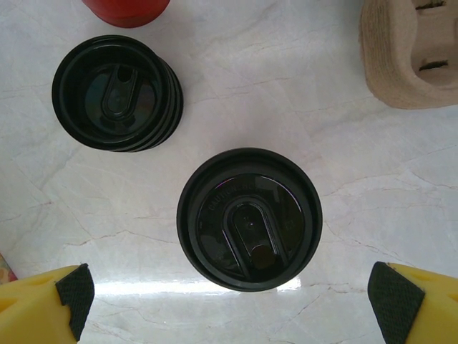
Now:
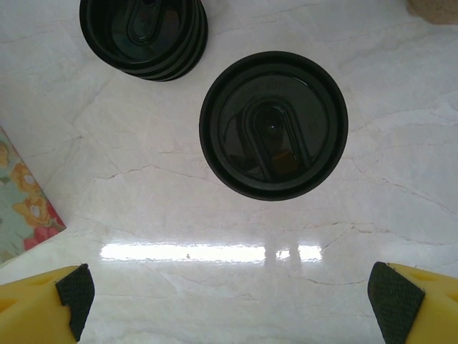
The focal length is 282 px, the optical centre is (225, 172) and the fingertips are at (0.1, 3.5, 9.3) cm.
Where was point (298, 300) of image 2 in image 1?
out of view
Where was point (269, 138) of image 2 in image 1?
[247, 234]
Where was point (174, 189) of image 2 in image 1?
[150, 255]
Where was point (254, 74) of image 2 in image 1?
[232, 175]
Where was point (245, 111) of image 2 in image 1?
[223, 209]
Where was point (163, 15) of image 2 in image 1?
[139, 89]
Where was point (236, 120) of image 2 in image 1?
[214, 218]
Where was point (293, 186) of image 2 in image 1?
[273, 284]
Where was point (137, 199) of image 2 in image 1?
[111, 266]
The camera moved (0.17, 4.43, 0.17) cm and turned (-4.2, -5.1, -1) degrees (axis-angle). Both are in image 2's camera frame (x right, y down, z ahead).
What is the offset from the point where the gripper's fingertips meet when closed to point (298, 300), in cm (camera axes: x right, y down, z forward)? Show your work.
Same point in image 1: out of view, so can't triangulate
Depth ≈ 30.4 cm
Right of the camera = (x - centre x) * depth / focal length = (298 - 225) * 30.4 / 282 = 7.9 cm
Down from the camera = (y - centre y) * depth / focal length = (300 - 172) * 30.4 / 282 = 13.8 cm
Offset = (right, down, depth) - fingertips = (7.9, 13.8, 30.4) - (0.1, 3.5, 9.3) = (7.8, 10.3, 21.1) cm
Is that point where the fingertips would close? no
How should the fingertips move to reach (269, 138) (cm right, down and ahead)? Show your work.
Same point in image 1: (247, 234)
Lens distortion: small
With the camera's turn undone = (247, 234) rotated by (4.2, 5.1, 1) degrees = (271, 214)
Shift in y = 214 - 138 = 76 px
Pixels from centre = 214 - 172 = 42 px
Depth = (focal length * move down - pixels from centre * move ahead) / shift = (282 * 4.43 - 42 * 0.17) / 76 = (1249.26 - 7.14) / 76 = 1242.12 / 76 = 16.3 cm
Right of the camera = (x - centre x) * depth / focal length = (269 - 225) * 16.3 / 282 = 2.5 cm
Down from the camera = (y - centre y) * depth / focal length = (138 - 172) * 16.3 / 282 = -2.0 cm
Offset = (right, down, depth) - fingertips = (2.5, -2.0, 16.3) - (0.1, 3.5, 9.3) = (2.4, -5.5, 7.0) cm
Is that point where the fingertips would close? no
